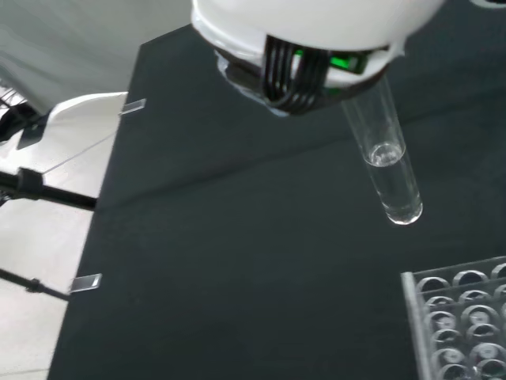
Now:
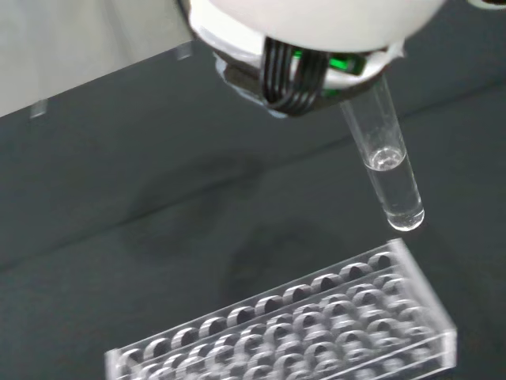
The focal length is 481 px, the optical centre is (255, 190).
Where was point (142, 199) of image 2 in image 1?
[396, 106]
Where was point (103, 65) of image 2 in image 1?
out of view
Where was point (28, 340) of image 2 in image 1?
[276, 242]
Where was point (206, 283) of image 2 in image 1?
[493, 209]
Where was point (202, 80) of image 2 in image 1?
out of view
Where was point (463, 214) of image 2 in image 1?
out of view
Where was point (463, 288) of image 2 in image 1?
out of view
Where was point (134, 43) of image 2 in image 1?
out of view
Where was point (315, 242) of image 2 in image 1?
out of view
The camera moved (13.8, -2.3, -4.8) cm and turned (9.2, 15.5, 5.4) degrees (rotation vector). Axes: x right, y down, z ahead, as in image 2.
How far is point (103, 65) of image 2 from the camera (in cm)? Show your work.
In image 1: out of view, so can't triangulate
Estimated depth ≈ 165.5 cm
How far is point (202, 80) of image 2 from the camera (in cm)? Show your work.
In image 1: out of view, so can't triangulate
Estimated depth ≈ 71.9 cm
